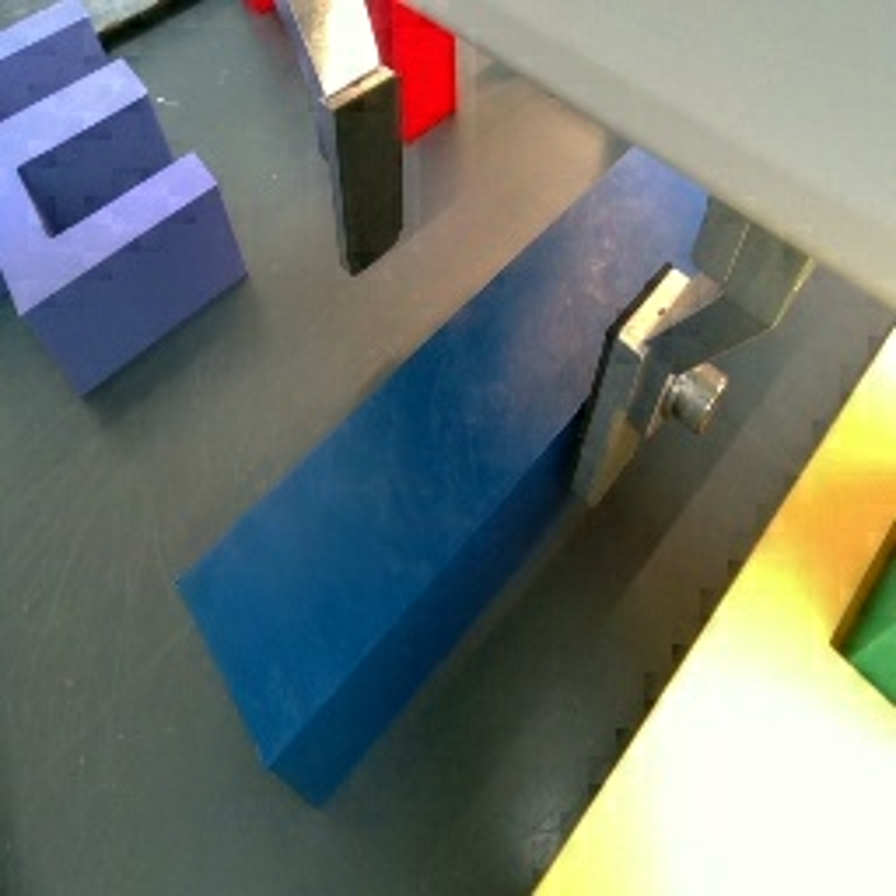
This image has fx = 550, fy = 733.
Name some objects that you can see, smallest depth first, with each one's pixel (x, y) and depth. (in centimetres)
1. yellow box: [768, 764], 7.4 cm
2. green block: [876, 659], 7.6 cm
3. blue rectangular block: [323, 610], 10.7 cm
4. purple E-shaped block: [110, 243], 17.3 cm
5. red block: [421, 54], 21.9 cm
6. purple E-shaped block: [43, 54], 24.5 cm

